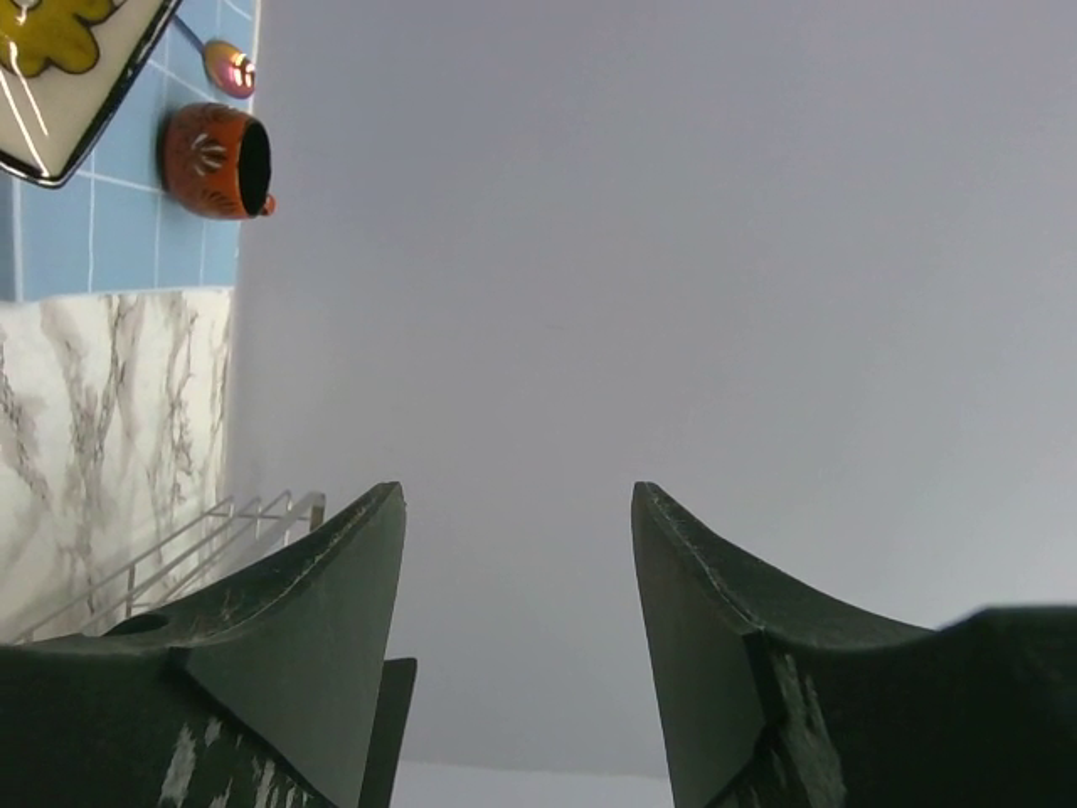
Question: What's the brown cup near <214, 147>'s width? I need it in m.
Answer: I'd estimate 0.082 m.

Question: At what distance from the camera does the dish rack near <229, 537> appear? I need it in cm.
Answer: It's 70.6 cm away.

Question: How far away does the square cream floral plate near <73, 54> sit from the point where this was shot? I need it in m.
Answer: Depth: 0.231 m.

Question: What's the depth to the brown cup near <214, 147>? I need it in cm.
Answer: I'd say 45.4 cm.

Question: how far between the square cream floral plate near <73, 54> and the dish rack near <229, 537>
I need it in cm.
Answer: Looks like 57.0 cm.

